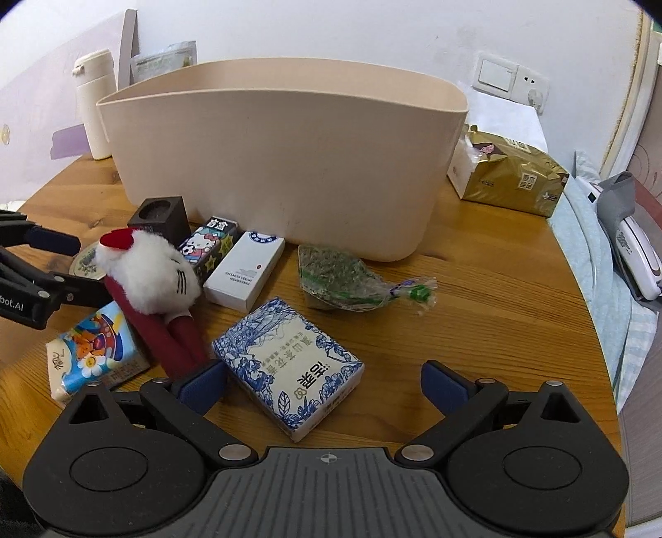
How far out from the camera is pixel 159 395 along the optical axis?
7.6 centimetres

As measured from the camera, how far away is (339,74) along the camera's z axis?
0.900ft

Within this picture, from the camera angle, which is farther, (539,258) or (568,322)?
(539,258)

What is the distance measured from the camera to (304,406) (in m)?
0.127

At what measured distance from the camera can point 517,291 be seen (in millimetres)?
212

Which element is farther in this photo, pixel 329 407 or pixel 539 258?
pixel 539 258

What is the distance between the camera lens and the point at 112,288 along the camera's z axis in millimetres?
148

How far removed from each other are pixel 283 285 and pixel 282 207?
5.1 cm

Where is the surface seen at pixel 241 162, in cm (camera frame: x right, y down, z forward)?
(-5.2, -7.7, 16.9)

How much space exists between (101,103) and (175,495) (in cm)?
28.6

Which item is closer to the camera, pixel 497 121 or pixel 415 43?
pixel 497 121

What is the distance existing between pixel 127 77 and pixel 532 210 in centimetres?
79.7

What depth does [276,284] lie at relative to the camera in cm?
20.1

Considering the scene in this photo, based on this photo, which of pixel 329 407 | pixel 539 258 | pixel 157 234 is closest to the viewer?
pixel 329 407

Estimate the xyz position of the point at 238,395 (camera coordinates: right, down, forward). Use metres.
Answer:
(-0.046, 0.054, 0.149)

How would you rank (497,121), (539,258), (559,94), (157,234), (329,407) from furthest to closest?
(559,94), (497,121), (539,258), (157,234), (329,407)

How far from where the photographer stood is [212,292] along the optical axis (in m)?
0.179

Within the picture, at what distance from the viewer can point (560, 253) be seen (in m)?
0.256

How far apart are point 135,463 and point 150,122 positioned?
20.0 cm

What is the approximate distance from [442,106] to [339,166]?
0.173 metres

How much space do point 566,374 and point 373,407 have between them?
14.3 cm

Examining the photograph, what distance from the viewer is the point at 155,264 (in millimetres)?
143

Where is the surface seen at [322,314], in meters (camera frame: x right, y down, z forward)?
(-0.004, 0.014, 0.187)
